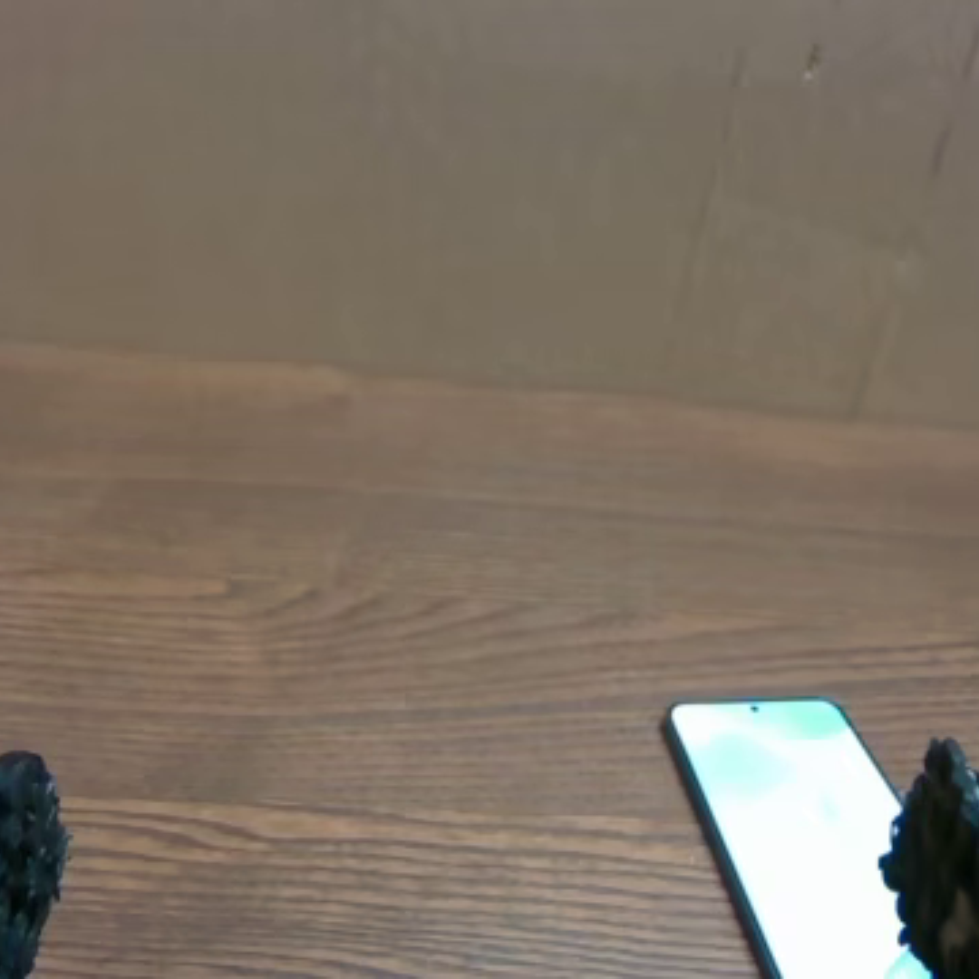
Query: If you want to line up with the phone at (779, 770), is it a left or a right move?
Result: right
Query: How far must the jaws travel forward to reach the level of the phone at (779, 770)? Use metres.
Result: about 0.177 m
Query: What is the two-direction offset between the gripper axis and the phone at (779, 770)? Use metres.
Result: right 0.106 m, then down 0.164 m
